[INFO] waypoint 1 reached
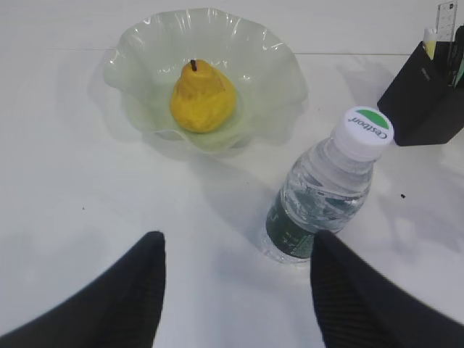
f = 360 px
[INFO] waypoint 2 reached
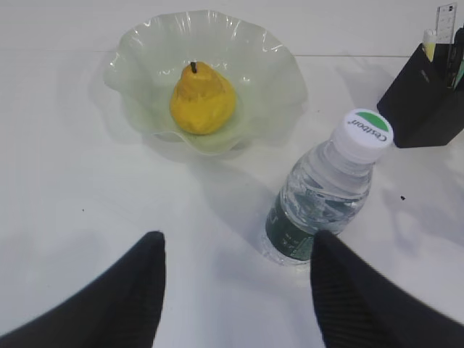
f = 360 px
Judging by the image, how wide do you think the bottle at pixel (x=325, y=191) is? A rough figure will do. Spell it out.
Fifty-six millimetres.
